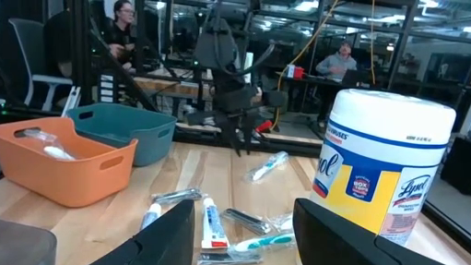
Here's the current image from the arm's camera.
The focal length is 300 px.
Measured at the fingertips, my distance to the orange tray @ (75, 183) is 359 mm.
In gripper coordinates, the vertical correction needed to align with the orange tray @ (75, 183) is 105 mm down.
